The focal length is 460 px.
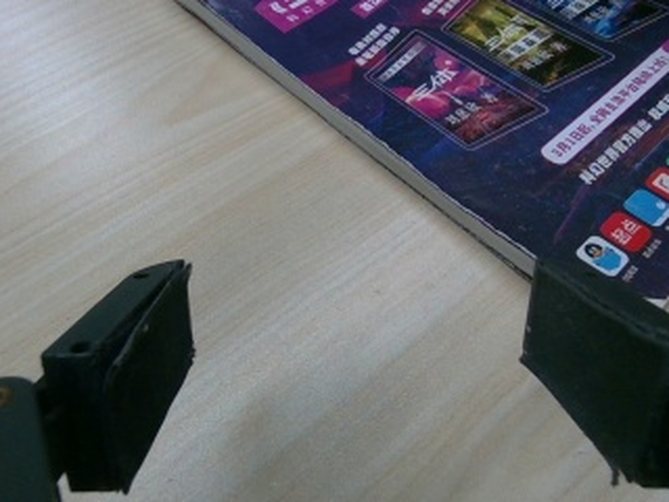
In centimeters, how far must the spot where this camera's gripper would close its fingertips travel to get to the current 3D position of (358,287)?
3.5

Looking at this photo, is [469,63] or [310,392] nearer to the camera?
[310,392]

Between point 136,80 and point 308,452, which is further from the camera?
point 136,80

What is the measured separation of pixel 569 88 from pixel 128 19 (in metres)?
0.210

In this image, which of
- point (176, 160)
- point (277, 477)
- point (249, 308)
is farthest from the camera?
point (176, 160)

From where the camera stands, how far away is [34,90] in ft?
0.653

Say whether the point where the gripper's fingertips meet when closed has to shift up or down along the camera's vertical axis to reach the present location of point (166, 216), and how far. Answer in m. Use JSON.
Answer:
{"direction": "up", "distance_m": 0.020}

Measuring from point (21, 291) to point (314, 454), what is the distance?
11.1 cm

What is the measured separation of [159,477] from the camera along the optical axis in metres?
0.120

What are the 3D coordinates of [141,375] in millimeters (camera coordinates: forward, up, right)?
(73, -20, -32)

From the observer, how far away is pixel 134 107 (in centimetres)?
19.3

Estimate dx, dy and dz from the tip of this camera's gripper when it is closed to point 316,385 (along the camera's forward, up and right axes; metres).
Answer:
(0.019, -0.032, -0.012)

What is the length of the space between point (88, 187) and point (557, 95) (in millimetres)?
187

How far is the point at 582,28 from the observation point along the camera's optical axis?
204mm

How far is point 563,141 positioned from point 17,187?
0.207m

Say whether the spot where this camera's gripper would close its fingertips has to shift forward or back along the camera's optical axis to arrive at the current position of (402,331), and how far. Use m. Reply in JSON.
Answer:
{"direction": "forward", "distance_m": 0.027}

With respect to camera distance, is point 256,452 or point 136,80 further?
point 136,80

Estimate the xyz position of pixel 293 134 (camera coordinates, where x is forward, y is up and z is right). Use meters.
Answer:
(0.183, 0.047, -0.017)

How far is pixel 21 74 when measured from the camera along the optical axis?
0.205 m

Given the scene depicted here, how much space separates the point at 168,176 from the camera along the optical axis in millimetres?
173

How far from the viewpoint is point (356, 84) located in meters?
0.186

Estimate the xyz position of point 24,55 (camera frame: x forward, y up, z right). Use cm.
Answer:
(21.3, 9.4, -14.9)

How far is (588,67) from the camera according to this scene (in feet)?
0.624

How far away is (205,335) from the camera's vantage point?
0.140 meters

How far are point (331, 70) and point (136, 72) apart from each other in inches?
3.57

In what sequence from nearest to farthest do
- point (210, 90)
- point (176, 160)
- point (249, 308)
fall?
point (249, 308) < point (176, 160) < point (210, 90)

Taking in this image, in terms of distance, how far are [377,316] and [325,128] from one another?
0.084 m
